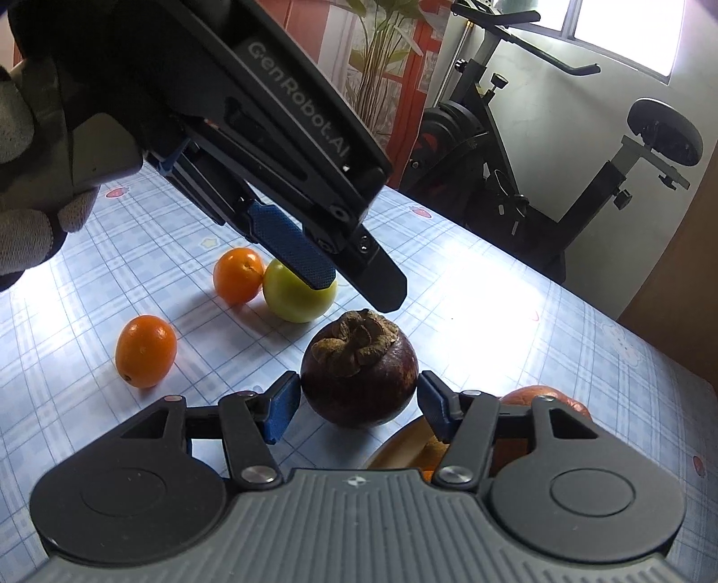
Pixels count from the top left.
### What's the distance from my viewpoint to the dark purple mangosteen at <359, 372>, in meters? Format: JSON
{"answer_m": 0.118}

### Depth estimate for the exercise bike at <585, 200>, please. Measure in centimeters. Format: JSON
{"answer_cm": 68.4}

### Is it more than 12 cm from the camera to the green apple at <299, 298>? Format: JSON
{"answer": true}

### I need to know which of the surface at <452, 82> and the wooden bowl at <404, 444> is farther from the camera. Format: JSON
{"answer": "surface at <452, 82>"}

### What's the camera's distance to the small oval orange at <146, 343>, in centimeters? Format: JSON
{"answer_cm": 14.3}

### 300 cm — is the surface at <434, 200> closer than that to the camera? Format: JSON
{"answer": true}

